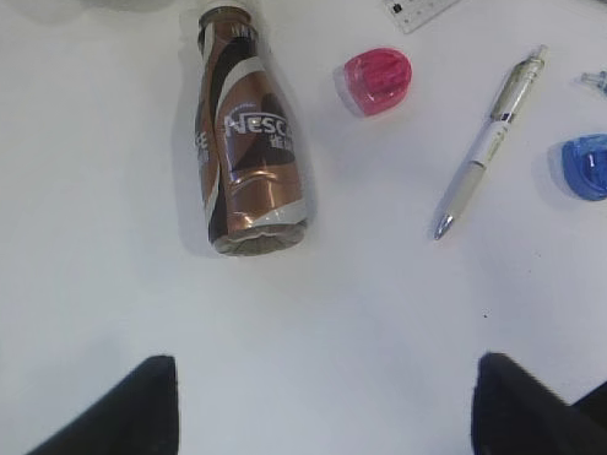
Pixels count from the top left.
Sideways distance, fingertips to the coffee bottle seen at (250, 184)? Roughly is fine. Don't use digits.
Left by four centimetres

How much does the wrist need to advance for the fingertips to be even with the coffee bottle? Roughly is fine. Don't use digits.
Twenty-two centimetres

